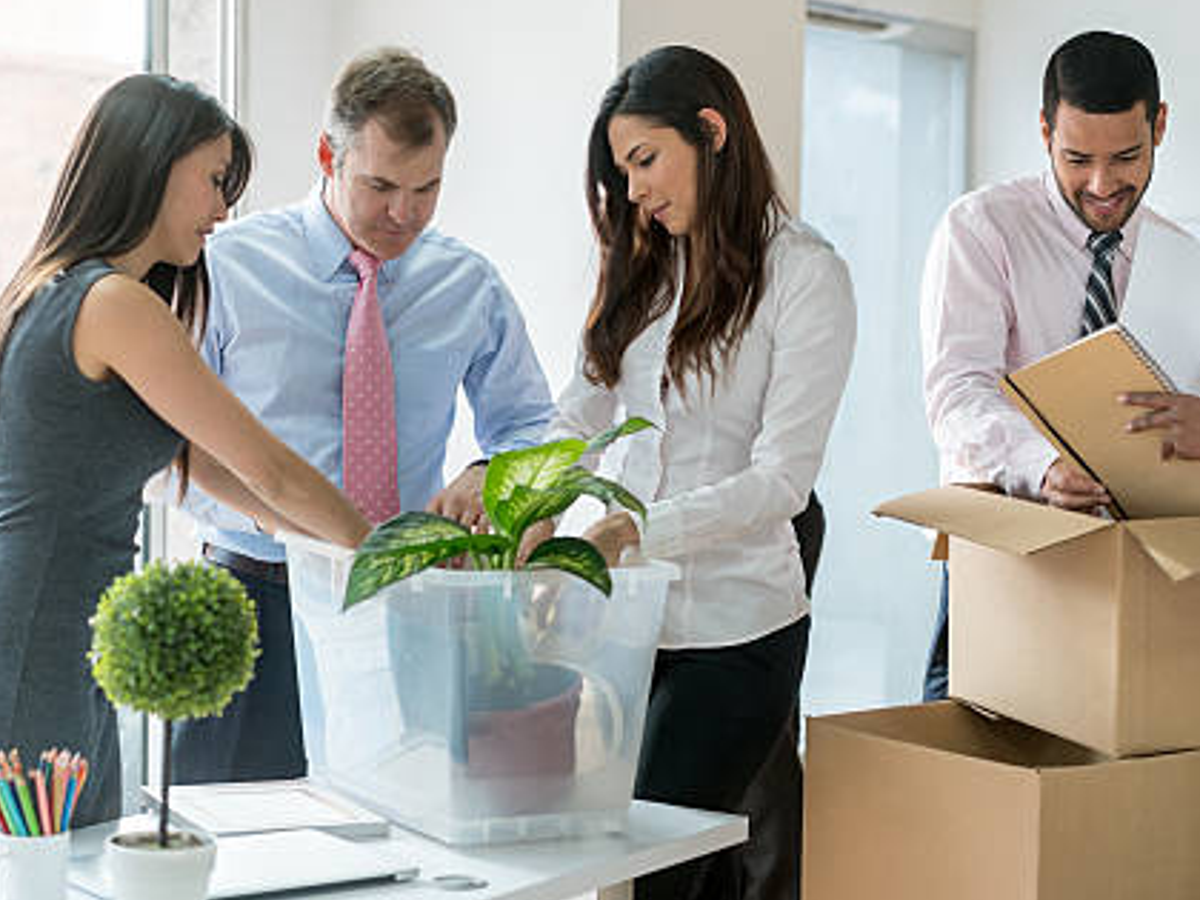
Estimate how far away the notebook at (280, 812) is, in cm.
166.5
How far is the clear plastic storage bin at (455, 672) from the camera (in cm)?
160.4
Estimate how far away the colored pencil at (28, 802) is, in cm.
137.7
